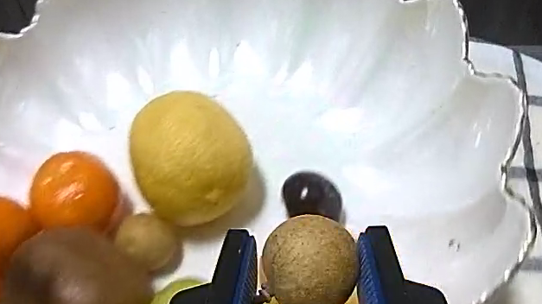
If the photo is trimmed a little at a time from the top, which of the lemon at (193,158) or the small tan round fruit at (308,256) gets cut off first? the lemon
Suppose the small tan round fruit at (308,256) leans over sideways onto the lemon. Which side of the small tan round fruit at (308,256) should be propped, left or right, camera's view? left
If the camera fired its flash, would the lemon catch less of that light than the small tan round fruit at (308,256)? yes
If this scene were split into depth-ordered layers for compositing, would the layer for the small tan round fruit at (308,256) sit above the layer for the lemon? yes
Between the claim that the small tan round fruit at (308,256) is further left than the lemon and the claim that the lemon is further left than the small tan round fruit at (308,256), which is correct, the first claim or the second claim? the second claim
